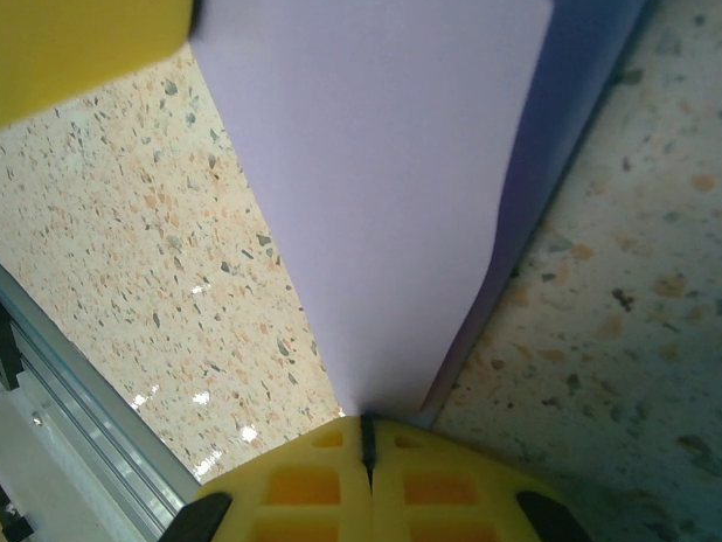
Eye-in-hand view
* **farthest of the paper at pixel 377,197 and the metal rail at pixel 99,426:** metal rail
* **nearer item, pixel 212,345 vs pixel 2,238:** pixel 212,345
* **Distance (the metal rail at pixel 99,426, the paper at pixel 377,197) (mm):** 224
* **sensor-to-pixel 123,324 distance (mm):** 159
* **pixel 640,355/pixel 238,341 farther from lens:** pixel 238,341
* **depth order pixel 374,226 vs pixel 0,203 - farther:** pixel 0,203
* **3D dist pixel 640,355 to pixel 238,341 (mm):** 88
